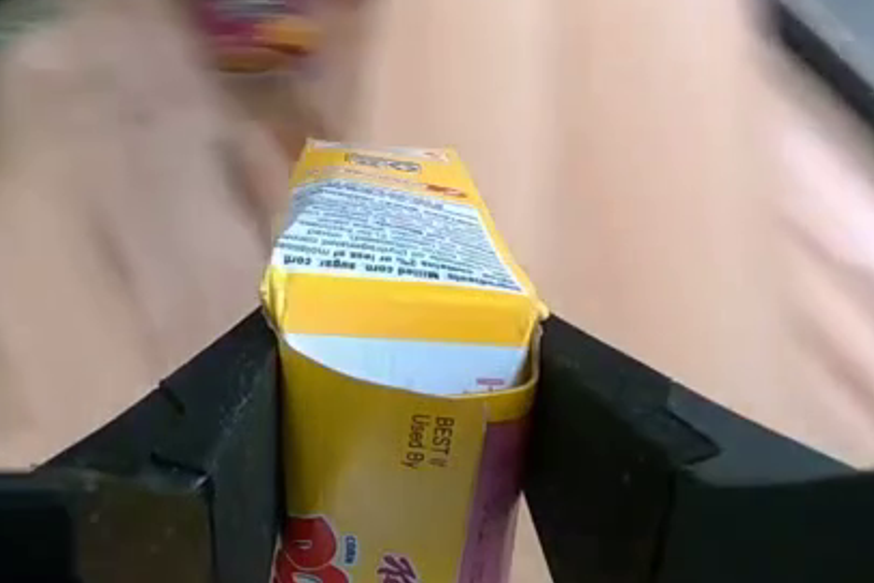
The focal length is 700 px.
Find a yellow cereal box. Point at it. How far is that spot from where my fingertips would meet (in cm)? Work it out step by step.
Where the fingertips would meet: pixel (404, 325), depth ≈ 10.9 cm
Yellow cereal box: pixel (405, 310), depth ≈ 8.5 cm
Ahead = object depth − fingertip depth = 8.5 − 10.9 = -2.4 cm
Right of the fingertips ≈ -0.2 cm
Down from the fingertips ≈ -0.6 cm
Straight-line distance = √(ahead² + right² + down²) = √((-2.4)² + (-0.2)² + (-0.6)²) = 2.5 cm
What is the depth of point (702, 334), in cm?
29.4
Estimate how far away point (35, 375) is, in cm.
46.4
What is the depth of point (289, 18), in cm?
48.8
